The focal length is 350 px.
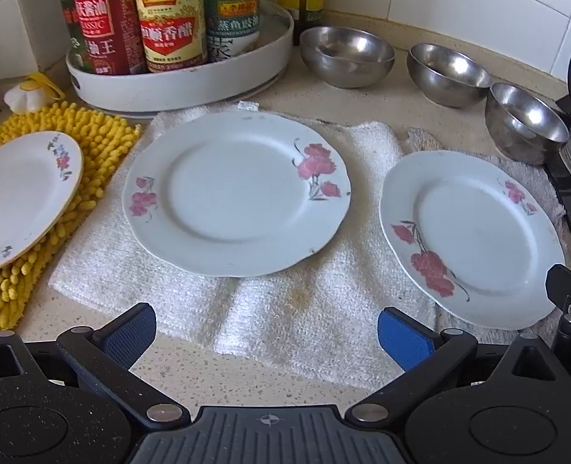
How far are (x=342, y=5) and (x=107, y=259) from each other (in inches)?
19.28

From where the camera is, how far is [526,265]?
224mm

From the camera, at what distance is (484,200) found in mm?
263

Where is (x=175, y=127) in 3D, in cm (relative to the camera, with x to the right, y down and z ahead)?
(-9.8, -9.3, 29.0)

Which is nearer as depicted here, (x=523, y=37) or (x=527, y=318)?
(x=527, y=318)

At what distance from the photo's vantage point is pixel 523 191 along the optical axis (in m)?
0.264

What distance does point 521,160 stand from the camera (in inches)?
12.08

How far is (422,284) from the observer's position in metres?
0.202

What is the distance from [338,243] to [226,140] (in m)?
0.137

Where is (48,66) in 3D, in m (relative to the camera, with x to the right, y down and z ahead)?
(-0.309, -0.219, 0.342)

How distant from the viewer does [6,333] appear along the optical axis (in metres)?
0.076

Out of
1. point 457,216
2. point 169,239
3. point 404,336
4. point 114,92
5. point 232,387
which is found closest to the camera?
point 404,336

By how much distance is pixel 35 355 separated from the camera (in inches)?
2.94

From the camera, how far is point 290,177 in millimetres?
270

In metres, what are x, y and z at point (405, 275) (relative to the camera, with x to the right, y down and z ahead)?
(0.082, 0.030, 0.226)

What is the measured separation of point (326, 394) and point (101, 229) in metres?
0.192

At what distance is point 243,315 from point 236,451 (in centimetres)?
15.2

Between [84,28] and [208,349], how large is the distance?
0.301 meters

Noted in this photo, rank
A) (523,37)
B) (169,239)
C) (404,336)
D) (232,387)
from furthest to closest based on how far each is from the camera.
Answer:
(523,37) > (169,239) > (232,387) > (404,336)

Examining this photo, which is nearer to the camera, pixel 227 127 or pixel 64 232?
pixel 64 232

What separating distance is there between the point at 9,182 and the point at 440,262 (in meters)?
0.370

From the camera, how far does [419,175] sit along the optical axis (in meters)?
0.266
